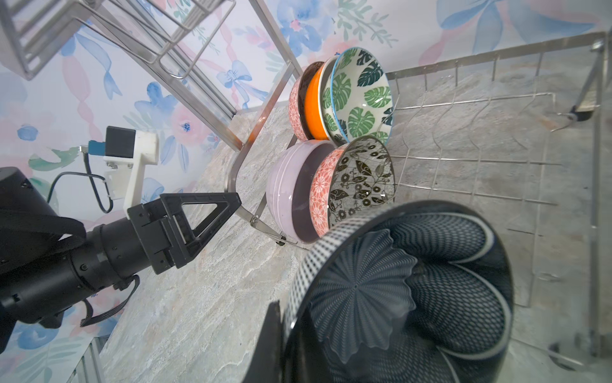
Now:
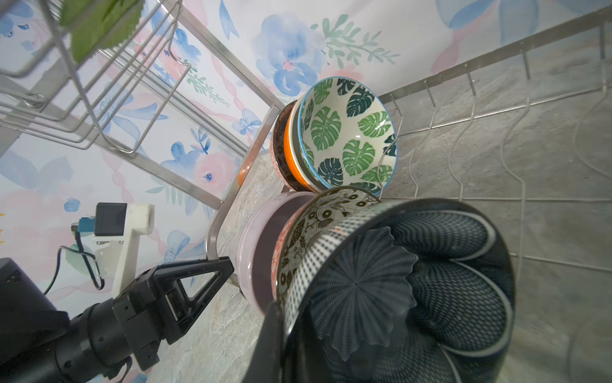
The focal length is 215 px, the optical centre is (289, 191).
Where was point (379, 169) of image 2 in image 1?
[377, 134]
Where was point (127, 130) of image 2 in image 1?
[96, 56]
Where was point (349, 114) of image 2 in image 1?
[359, 84]
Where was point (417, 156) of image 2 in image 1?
[401, 129]
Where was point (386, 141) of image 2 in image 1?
[385, 112]
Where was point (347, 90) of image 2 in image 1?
[364, 62]
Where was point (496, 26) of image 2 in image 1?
[473, 35]
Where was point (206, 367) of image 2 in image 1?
[196, 298]
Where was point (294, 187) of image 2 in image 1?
[310, 138]
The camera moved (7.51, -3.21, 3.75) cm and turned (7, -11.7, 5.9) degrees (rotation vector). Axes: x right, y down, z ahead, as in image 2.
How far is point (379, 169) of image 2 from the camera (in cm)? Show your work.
Same point in image 1: (377, 134)
Lens distortion: small
Corrected for the turn = (377, 134) rotated by (-7, 11.7, -5.9) degrees = (424, 145)
Disparity in x = 424 - 379 = 45 px
Pixels from centre = 424 - 289 = 135 px
Depth = (focal length * move right - pixels from centre * move ahead) / disparity = (215 * 7.51 - 135 * 3.75) / 45 = (1614.65 - 506.25) / 45 = 1108.4 / 45 = 24.6 cm
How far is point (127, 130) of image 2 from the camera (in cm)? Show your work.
Same point in image 1: (96, 56)
Lens distortion: small, but non-square pixels can throw off triangulation
Depth by eye ~ 58.9 cm
